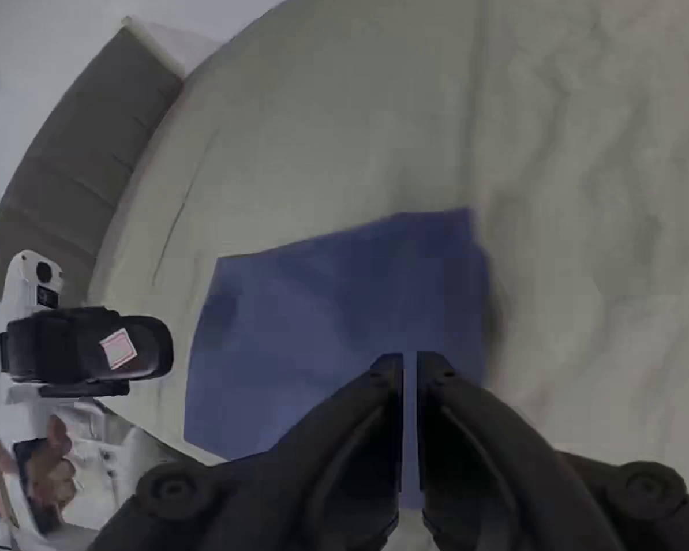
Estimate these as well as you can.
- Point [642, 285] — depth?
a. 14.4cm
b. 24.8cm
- a.
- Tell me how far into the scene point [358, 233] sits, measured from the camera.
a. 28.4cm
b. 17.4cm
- a.
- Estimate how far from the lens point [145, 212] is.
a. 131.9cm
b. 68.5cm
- b.
